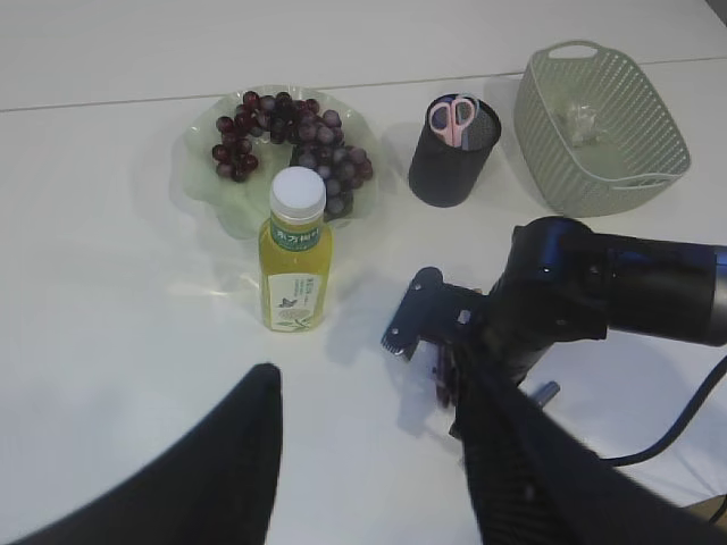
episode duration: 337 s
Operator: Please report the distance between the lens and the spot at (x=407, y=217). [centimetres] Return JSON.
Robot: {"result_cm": 65}
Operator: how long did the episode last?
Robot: 337 s
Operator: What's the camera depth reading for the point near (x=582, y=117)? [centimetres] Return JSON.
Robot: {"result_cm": 71}
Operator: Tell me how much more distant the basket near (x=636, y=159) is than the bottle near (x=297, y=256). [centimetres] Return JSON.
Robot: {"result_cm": 27}
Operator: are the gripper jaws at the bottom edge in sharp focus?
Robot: No, the dark jaws at the bottom are blurry.
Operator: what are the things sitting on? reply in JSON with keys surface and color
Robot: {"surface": "tabletop", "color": "white"}
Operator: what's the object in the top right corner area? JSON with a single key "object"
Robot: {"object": "light green basket with handles"}
